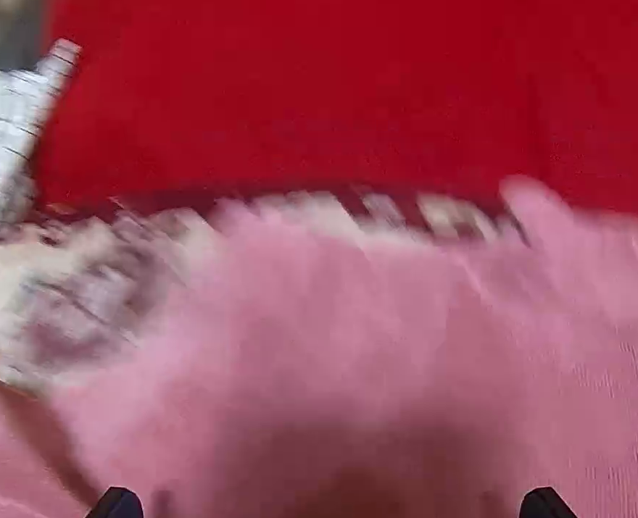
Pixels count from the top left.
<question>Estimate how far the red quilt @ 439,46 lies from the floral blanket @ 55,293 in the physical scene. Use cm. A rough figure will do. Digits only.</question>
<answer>37</answer>
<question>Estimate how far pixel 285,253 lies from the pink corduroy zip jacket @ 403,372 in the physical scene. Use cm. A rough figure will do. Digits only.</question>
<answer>7</answer>
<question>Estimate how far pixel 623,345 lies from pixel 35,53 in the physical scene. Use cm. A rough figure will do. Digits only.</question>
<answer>79</answer>
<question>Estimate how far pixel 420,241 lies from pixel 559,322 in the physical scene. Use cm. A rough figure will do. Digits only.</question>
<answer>10</answer>
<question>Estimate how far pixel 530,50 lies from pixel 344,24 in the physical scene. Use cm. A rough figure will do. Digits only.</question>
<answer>17</answer>
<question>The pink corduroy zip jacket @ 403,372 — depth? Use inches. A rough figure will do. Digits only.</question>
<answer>7</answer>
